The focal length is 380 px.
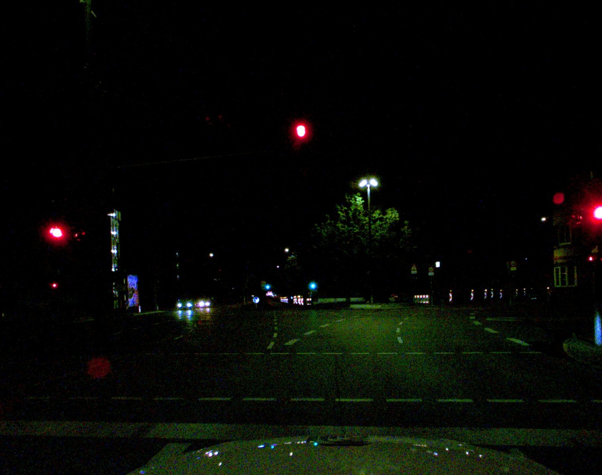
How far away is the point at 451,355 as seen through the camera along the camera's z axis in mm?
8434

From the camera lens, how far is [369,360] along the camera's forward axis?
26.6ft

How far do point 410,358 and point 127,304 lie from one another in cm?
3621

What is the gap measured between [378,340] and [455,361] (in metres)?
4.02

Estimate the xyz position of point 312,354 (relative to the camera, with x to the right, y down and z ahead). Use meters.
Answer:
(0.29, 2.89, 9.24)

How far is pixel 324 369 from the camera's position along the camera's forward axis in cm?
726

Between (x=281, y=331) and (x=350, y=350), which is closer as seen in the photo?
(x=350, y=350)

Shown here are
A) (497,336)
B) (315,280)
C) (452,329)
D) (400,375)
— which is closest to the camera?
(400,375)

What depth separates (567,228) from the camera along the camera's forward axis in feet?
89.4

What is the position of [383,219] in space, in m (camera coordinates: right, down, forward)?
(9.74, -2.04, 44.20)

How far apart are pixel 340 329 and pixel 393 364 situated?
818cm

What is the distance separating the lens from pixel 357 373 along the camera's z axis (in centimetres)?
685

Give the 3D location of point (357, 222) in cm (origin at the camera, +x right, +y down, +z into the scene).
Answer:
(645, -168, 4258)

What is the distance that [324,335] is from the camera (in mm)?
13209

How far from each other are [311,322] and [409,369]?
12.9 metres

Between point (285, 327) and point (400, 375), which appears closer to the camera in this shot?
point (400, 375)

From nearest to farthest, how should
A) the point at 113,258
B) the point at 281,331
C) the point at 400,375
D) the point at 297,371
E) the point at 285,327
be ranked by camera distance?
the point at 400,375 < the point at 297,371 < the point at 281,331 < the point at 285,327 < the point at 113,258

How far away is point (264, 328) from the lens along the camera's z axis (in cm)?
1710

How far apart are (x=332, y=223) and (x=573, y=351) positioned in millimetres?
34759

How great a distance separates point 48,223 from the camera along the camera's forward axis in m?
63.7

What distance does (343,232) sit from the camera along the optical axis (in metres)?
40.7

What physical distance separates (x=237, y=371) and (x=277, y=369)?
80 centimetres

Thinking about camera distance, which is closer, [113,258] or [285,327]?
[285,327]
